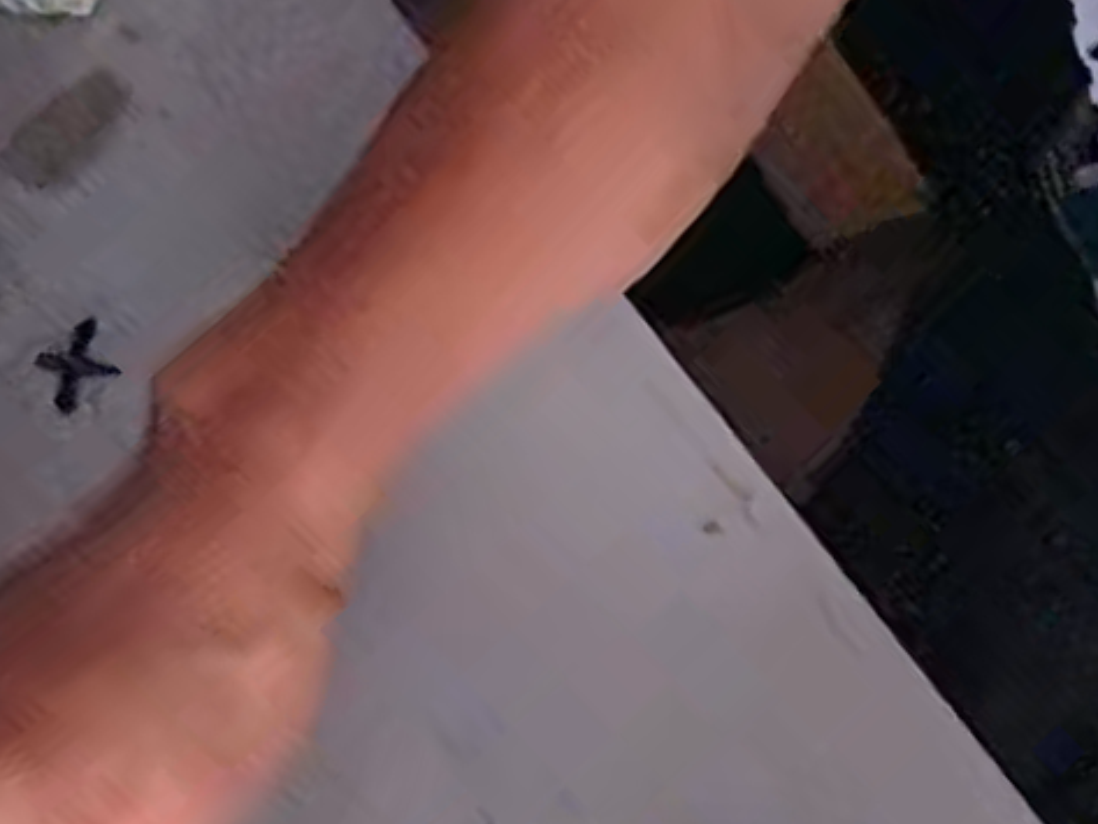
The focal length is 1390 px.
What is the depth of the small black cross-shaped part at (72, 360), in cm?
34.9
